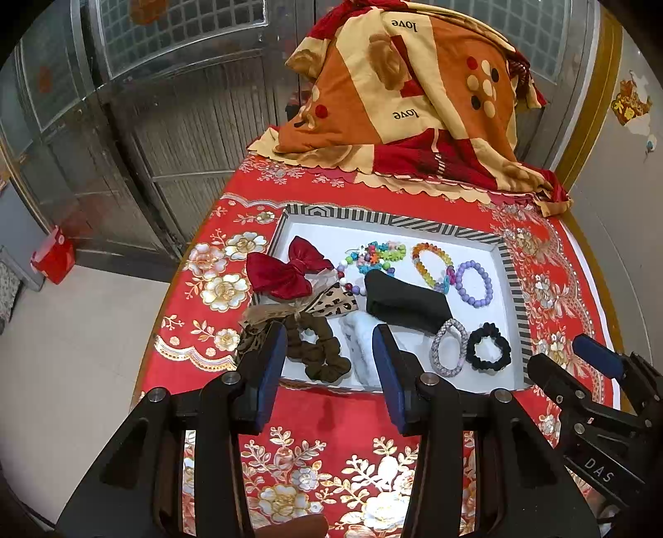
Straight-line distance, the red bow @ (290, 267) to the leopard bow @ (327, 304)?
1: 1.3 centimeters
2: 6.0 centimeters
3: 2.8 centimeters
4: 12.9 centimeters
2
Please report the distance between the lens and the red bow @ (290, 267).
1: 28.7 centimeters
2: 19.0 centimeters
1
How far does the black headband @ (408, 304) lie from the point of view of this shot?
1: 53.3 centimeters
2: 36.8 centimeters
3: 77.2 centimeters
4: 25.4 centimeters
4
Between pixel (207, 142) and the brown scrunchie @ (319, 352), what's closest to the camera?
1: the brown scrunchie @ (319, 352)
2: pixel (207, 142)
1
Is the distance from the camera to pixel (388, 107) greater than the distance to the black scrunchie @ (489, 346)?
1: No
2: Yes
2
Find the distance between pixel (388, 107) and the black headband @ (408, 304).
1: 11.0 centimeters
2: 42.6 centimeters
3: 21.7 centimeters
2
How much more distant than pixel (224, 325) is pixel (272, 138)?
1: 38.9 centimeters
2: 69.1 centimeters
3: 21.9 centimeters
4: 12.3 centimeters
3
